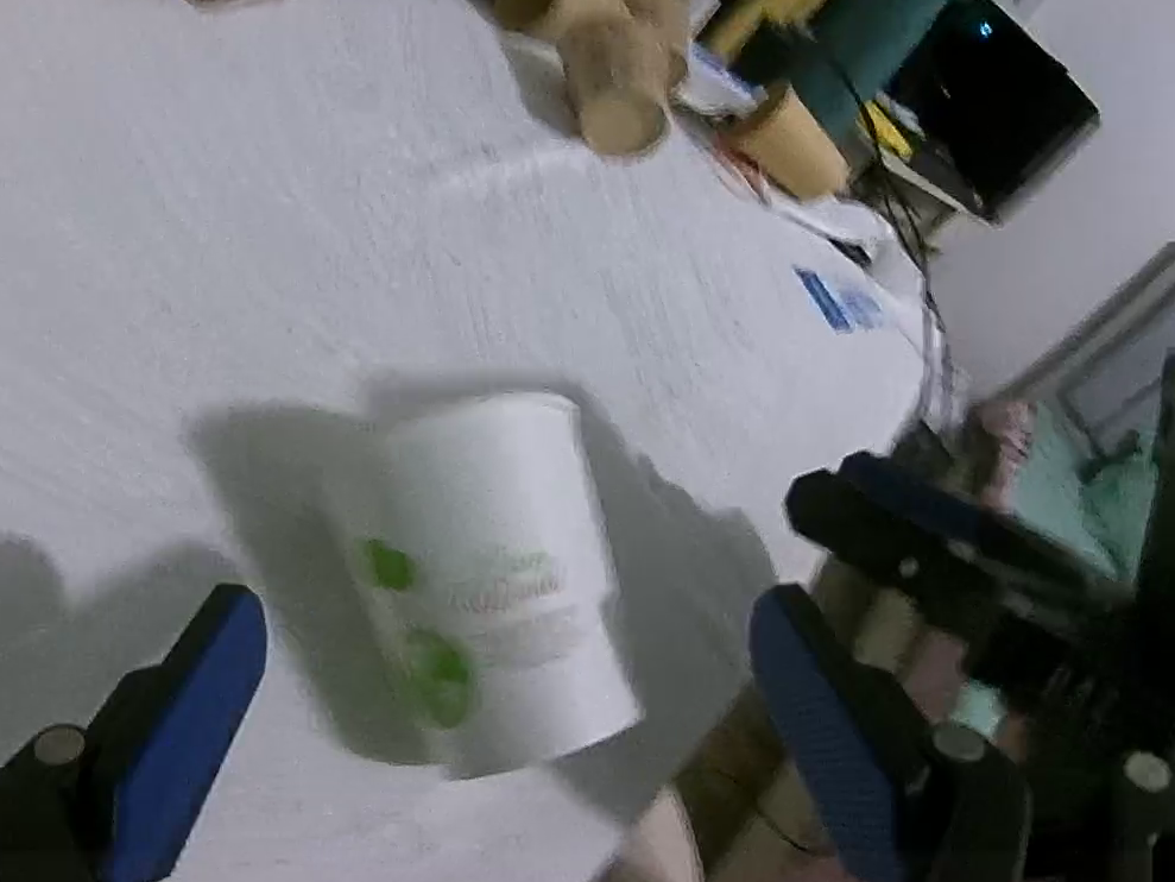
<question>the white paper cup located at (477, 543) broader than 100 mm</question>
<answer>No</answer>
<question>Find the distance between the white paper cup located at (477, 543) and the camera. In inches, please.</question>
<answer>Roughly 6 in.</answer>
